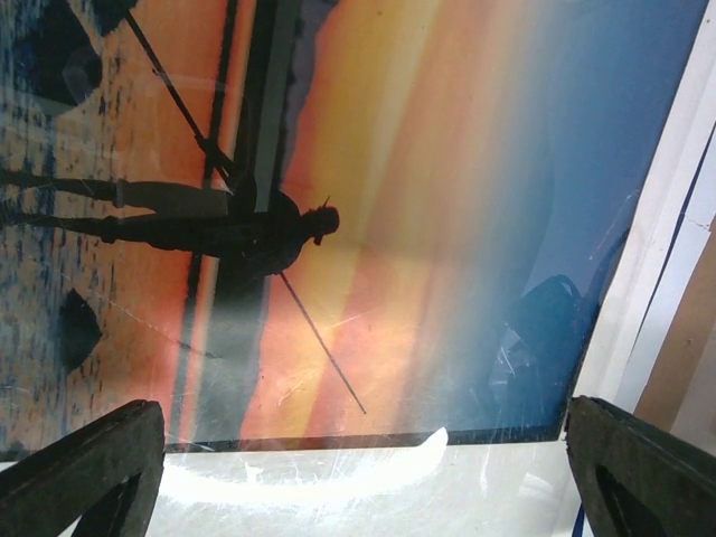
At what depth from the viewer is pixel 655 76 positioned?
0.140 metres

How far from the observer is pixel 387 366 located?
13.4 centimetres

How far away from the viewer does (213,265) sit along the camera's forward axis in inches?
4.24

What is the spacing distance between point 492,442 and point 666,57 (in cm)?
14.3

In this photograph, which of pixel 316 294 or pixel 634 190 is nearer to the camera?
pixel 316 294

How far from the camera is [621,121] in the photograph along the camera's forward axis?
0.140 metres

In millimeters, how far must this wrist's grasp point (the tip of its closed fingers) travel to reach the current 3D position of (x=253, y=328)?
40

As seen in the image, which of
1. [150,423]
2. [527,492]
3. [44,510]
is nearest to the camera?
[44,510]

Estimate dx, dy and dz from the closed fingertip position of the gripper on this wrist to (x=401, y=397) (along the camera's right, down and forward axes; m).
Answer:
(0.012, 0.007, 0.043)

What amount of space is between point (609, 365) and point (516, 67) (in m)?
0.121

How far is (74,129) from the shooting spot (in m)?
0.090

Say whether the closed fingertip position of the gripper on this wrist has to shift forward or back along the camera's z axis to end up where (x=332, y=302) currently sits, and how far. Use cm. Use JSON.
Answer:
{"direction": "forward", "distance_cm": 2.6}

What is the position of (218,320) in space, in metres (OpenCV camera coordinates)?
(-0.036, 0.013, 0.112)

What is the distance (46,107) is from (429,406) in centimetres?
12.9

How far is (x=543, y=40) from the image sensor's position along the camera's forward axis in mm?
122

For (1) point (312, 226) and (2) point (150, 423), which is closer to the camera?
(2) point (150, 423)

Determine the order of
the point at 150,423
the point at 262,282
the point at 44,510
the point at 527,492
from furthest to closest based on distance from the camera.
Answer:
the point at 527,492, the point at 262,282, the point at 150,423, the point at 44,510

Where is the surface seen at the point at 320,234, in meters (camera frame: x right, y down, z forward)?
(-0.010, -0.009, 0.115)

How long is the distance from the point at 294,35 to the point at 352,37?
0.56 inches

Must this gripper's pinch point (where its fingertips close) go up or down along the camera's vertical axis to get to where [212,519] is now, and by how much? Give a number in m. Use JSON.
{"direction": "down", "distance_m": 0.040}

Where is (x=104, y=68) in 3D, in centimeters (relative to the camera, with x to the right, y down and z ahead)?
(-5.3, -4.2, 8.9)

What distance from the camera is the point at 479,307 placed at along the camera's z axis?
140 millimetres

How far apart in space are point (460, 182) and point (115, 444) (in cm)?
10.3

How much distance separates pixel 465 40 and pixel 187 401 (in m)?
0.120

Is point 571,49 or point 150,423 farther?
point 571,49

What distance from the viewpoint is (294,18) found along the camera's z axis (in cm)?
9.9

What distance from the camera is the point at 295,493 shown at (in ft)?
0.443
